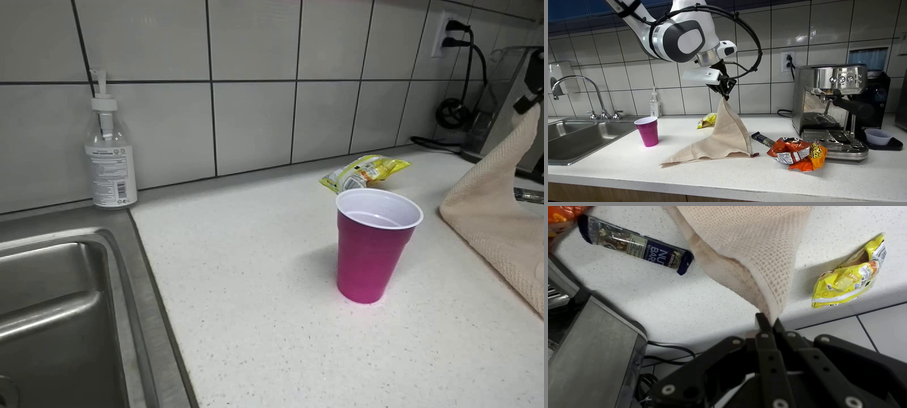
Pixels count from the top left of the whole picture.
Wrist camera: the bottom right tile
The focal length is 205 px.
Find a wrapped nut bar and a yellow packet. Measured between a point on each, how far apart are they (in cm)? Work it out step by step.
Wrapped nut bar: at (638, 246), depth ~ 30.6 cm
Yellow packet: at (851, 276), depth ~ 32.2 cm
Gap in the image plane ~ 33.0 cm
Depth gap = 32.2 - 30.6 = 1.6 cm
Total distance = sqrt(gap in the image plane**2 + depth gap**2) = sqrt(33.0**2 + 1.6**2) = 33.0 cm
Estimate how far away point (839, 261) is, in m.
0.39
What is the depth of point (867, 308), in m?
0.51
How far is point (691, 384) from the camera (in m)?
0.09
